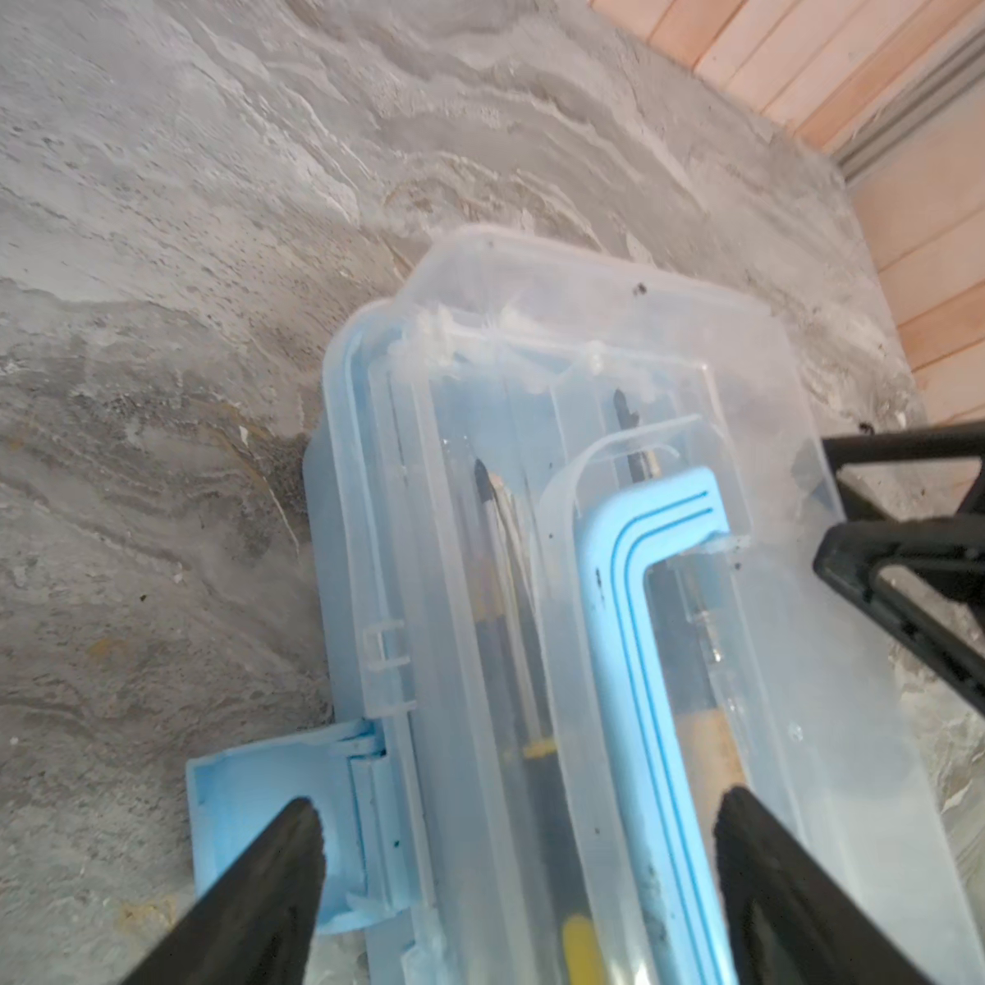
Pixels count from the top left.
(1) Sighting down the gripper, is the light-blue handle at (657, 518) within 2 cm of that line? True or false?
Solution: false
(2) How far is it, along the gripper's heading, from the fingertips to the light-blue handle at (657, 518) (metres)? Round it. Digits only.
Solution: 0.06
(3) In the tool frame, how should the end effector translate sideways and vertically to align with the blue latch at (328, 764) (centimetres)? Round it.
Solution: 5 to the left, then 4 down
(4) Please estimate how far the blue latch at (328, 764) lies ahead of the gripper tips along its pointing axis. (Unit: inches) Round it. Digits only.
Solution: 2
